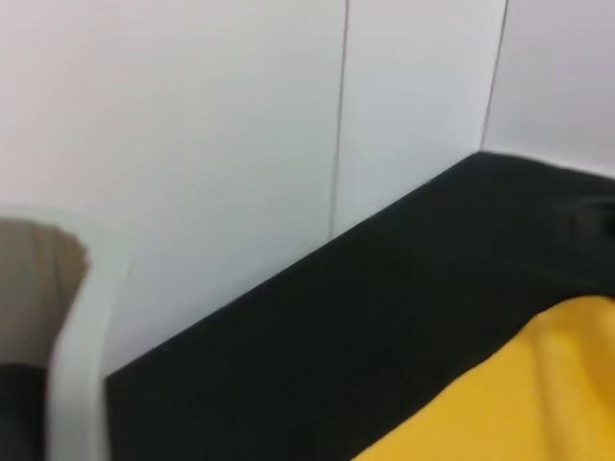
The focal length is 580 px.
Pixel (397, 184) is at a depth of 67 centimetres.
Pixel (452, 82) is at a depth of 70 centimetres.
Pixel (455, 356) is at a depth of 46 centimetres.
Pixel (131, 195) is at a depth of 37 centimetres.
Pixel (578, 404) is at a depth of 42 centimetres.
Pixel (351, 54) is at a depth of 52 centimetres.
